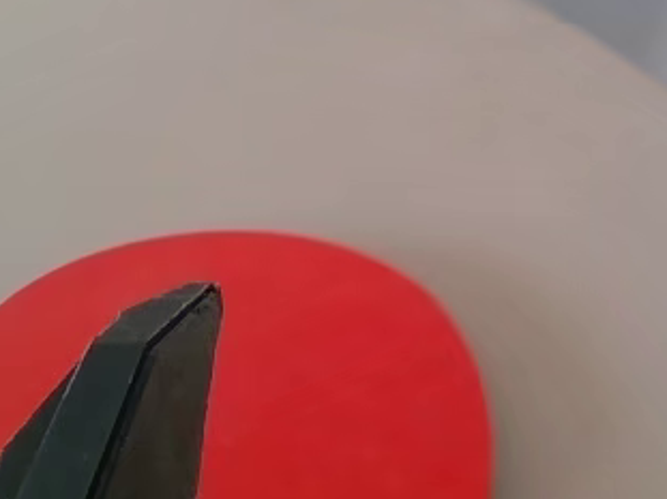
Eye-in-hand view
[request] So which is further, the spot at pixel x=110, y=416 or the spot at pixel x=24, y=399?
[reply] The spot at pixel x=24, y=399 sits farther back.
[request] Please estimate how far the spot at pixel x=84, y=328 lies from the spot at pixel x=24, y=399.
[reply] It's about 1.1 inches.
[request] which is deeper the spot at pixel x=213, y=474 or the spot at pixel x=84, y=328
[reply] That would be the spot at pixel x=84, y=328.
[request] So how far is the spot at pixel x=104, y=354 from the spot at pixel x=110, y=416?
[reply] Approximately 0.4 inches.
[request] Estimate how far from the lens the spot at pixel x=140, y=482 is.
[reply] The camera is 3.6 inches from the spot at pixel x=140, y=482.
